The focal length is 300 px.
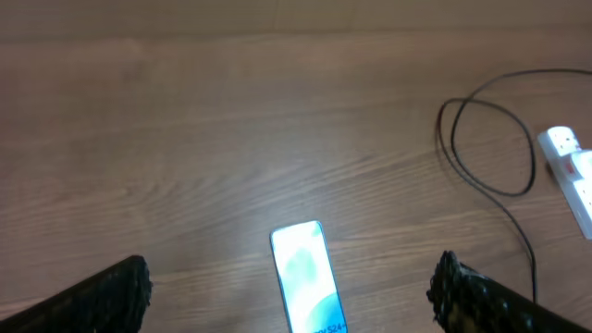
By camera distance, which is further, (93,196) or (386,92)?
(386,92)

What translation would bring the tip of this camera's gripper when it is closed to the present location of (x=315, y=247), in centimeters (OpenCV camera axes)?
(2.8, 8.0, 33.3)

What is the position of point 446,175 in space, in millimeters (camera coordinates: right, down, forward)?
(257, 14, 516)

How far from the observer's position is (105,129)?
0.433 metres

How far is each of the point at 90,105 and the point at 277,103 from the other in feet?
0.915

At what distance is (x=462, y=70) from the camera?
0.600m

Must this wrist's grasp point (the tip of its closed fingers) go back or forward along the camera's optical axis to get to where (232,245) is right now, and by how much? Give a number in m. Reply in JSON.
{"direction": "forward", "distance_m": 0.321}

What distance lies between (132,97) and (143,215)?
0.601ft

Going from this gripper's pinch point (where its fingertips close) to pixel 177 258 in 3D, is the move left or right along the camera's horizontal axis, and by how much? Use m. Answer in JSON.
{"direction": "left", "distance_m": 0.158}

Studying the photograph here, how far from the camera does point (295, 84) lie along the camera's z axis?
51.6 centimetres

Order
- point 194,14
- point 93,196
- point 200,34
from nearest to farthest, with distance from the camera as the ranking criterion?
point 93,196 → point 194,14 → point 200,34

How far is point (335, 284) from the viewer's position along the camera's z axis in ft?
1.372

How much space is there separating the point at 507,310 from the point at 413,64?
591 millimetres

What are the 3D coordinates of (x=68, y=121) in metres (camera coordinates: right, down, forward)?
(-0.327, -0.065, 0.427)

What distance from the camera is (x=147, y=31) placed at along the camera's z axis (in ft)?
1.591

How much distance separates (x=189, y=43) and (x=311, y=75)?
0.699 ft

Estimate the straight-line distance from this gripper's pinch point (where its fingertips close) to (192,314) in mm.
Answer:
351

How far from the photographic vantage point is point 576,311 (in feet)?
1.582

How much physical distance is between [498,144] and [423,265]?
0.284 meters

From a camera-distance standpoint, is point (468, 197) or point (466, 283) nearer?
point (466, 283)

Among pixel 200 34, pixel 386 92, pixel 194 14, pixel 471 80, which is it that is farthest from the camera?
pixel 471 80

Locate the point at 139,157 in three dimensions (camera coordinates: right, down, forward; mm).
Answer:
(-226, -14, 430)

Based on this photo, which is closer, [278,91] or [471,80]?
[278,91]

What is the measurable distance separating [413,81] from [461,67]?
0.121 metres

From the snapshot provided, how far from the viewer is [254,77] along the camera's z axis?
19.92 inches

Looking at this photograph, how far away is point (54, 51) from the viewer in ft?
1.497

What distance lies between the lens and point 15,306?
0.351m
